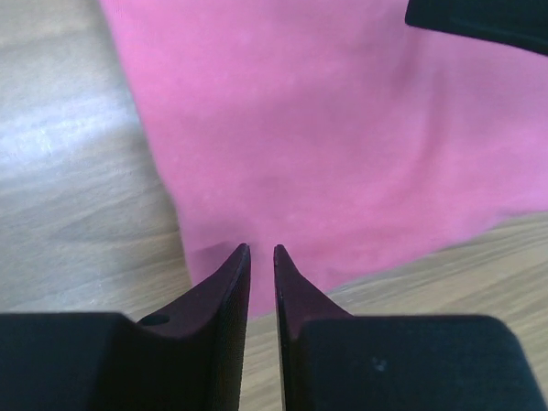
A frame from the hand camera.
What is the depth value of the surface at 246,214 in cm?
Approx. 17.2 centimeters
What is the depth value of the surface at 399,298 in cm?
Approx. 21.2 centimeters
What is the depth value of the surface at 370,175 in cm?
Approx. 18.4 centimeters
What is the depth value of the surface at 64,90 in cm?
Approx. 15.0 centimeters
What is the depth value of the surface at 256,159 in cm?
Approx. 16.9 centimeters
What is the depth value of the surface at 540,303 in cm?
Approx. 24.5 centimeters
